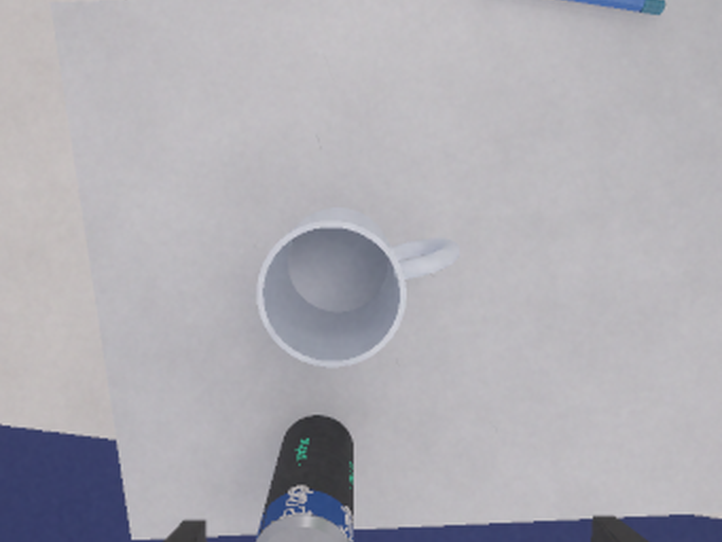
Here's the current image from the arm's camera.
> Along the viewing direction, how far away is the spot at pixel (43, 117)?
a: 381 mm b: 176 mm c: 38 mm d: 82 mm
a
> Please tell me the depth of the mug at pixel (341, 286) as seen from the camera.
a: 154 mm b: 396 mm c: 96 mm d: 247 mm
b
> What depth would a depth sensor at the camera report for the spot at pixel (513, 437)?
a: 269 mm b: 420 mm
b
